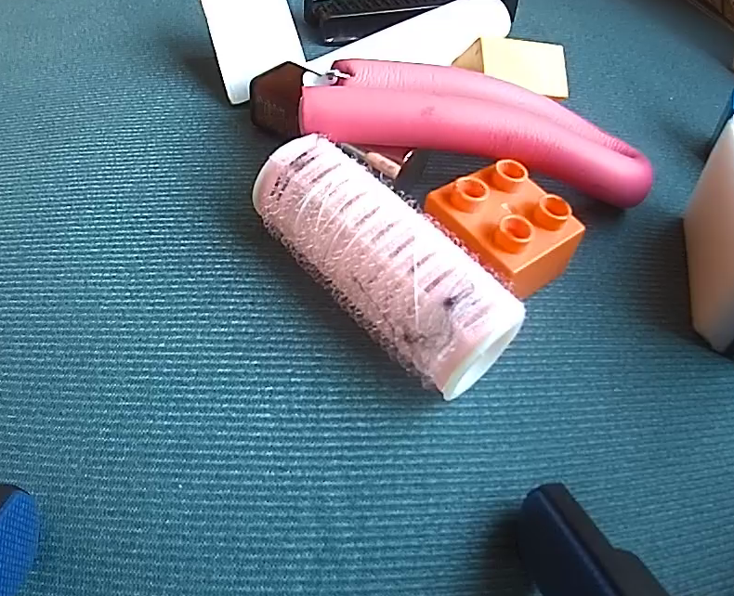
Prompt: Find the teal tablecloth. Give the pixel, then the depth in meters.
Response: column 102, row 269, 0.137 m

Prompt: Give the pixel coordinates of the orange brick.
Response: column 511, row 223

Prompt: At which pixel can you see a pink hair roller, and how far away, in meters?
Response: column 386, row 265, 0.120 m

Prompt: How much distance separates the camera from the pink handle at column 474, row 125?
Response: About 0.150 m.

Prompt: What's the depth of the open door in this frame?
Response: Open door not visible.

Prompt: I need to know which is nearer the camera, the surface at column 15, row 137 or the surface at column 375, row 193.
Response: The surface at column 375, row 193.

